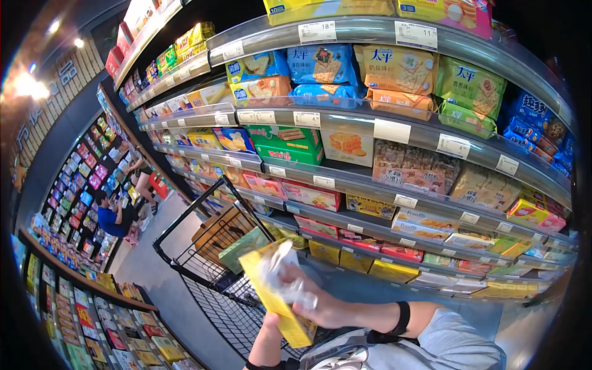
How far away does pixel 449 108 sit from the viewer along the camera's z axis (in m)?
0.242

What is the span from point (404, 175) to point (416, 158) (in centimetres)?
6.6

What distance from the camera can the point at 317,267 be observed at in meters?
1.436

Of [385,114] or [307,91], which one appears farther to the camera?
[307,91]

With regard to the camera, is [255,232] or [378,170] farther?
[255,232]

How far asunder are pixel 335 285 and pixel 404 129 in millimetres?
1533

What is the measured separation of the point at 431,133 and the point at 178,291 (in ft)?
8.614

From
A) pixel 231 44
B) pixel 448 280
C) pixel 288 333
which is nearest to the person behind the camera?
pixel 288 333

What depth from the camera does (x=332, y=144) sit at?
538 mm

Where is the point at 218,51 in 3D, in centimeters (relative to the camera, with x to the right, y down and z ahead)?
(-18.6, -32.1, 33.3)

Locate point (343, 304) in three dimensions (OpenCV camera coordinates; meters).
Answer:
(0.078, 0.197, 0.270)

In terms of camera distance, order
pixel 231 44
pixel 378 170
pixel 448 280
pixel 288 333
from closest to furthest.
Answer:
pixel 288 333, pixel 231 44, pixel 378 170, pixel 448 280

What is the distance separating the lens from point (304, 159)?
0.577 meters

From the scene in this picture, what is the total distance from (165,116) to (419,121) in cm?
104.7

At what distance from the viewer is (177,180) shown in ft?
5.577

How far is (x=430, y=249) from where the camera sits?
0.650 meters

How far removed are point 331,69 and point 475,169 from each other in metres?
0.412

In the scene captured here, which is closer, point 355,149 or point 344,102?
point 344,102

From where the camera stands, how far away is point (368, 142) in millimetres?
477

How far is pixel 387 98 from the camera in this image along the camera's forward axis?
0.981 feet

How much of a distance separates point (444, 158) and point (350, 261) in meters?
1.028

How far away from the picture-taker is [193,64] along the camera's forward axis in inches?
15.69

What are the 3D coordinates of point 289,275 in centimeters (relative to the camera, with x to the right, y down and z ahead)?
(-1.3, 15.3, 30.7)
